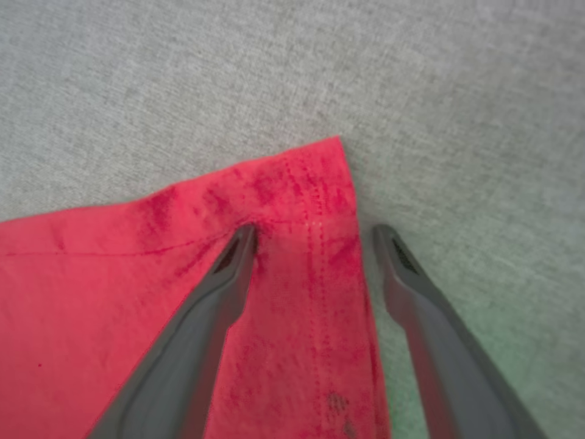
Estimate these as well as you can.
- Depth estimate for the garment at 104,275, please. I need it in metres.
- 0.117 metres
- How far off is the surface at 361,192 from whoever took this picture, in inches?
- 3.5 inches
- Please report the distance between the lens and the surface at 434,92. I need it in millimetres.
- 83 millimetres
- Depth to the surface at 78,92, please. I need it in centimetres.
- 11.2 centimetres
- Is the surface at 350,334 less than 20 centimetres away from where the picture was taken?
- Yes
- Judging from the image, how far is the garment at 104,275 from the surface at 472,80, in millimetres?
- 143 millimetres
